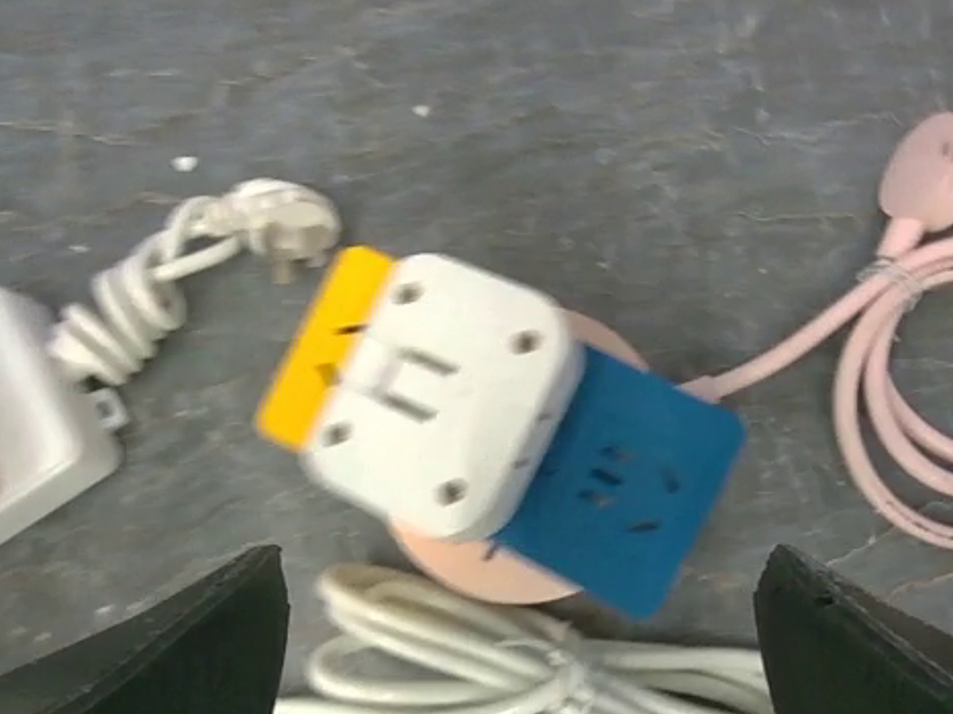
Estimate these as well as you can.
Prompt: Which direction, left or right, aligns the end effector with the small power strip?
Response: Left.

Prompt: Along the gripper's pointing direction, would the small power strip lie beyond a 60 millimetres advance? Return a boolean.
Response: True

